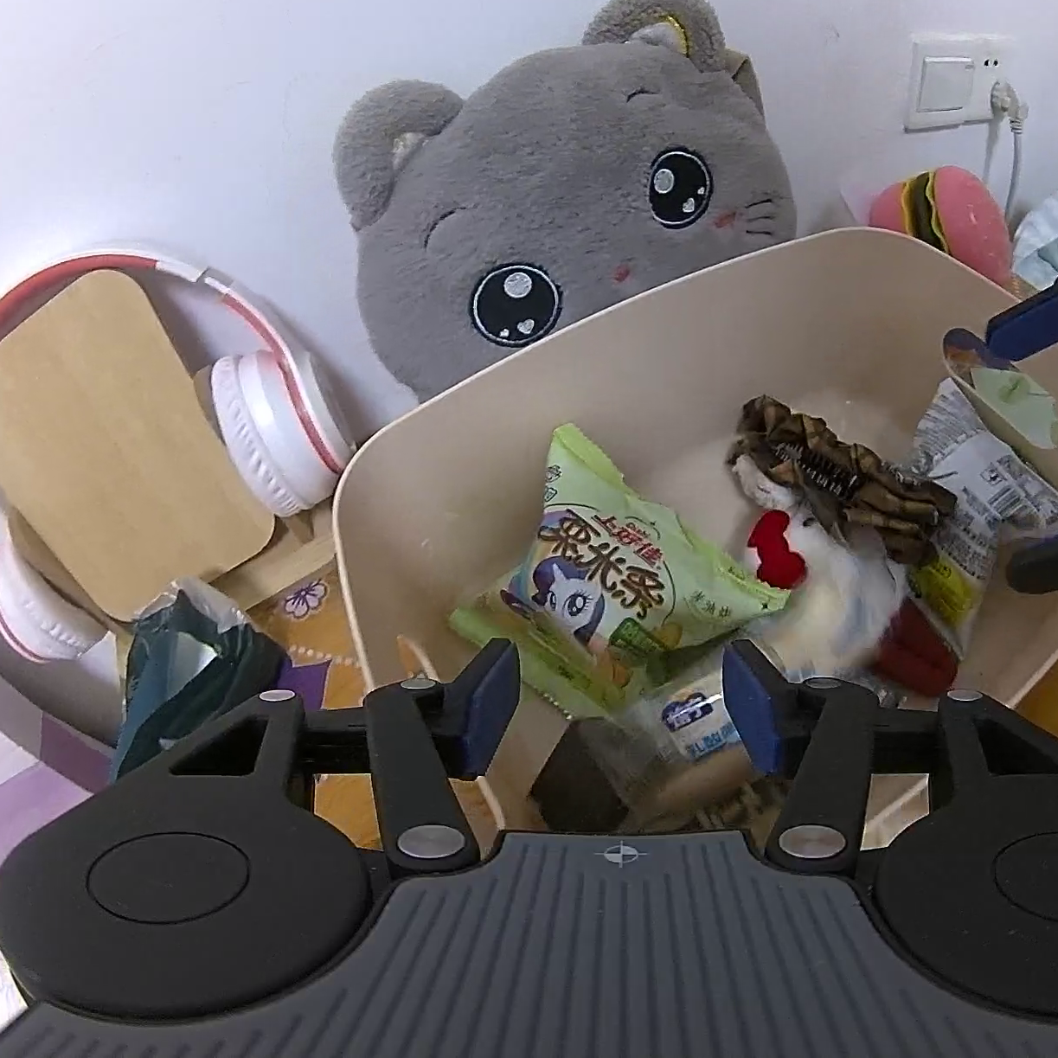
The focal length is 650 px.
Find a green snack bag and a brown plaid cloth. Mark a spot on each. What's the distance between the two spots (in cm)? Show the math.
Green snack bag: at (607, 603), depth ~ 24.4 cm
Brown plaid cloth: at (843, 482), depth ~ 26.5 cm
Difference in the image plane ~ 11.0 cm
Depth difference = 26.5 - 24.4 = 2.1 cm
Distance = sqrt(difference in the image plane**2 + depth difference**2) = sqrt(11.0**2 + 2.1**2) = 11.2 cm
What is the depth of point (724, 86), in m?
0.301
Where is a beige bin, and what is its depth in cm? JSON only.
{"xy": [833, 322], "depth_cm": 32.2}
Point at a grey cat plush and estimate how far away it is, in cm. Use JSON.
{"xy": [612, 165], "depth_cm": 28.5}
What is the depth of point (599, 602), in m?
0.245
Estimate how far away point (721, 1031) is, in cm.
3.9
